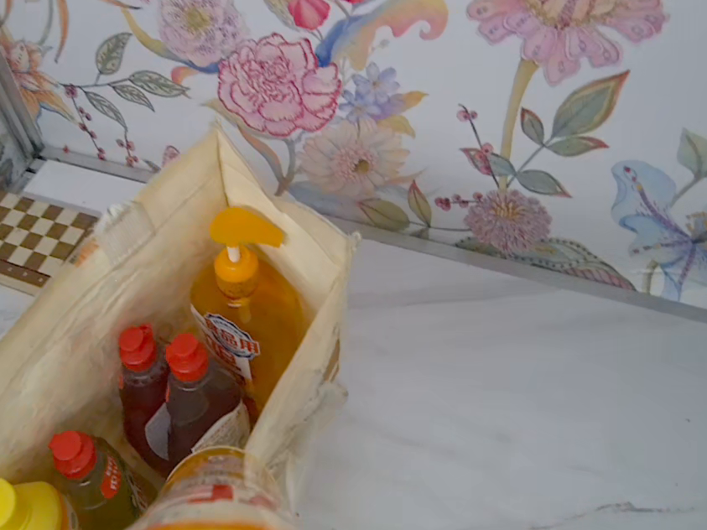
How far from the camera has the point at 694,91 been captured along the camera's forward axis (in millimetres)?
575

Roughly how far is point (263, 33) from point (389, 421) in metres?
0.41

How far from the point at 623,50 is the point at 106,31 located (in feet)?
1.82

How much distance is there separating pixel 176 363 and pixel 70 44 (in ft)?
1.68

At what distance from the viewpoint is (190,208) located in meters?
0.42

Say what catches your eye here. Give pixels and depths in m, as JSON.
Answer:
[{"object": "olive-green bottle", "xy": [100, 483], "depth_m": 0.376}]

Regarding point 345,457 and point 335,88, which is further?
point 335,88

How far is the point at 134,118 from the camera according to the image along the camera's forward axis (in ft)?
2.48

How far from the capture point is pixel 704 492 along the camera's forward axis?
0.59 m

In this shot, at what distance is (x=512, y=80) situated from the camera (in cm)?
60.4

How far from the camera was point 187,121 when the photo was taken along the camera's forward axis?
2.416ft

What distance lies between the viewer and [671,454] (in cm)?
60.5

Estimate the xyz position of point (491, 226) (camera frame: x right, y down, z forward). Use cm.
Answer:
(15.5, -4.3, 73.8)

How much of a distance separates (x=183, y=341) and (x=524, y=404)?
372 millimetres

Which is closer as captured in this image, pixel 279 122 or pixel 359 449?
pixel 359 449

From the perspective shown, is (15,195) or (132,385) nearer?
(132,385)

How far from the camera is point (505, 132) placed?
644 millimetres

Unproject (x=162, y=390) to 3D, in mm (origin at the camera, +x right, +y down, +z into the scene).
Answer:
(-157, 95, 433)
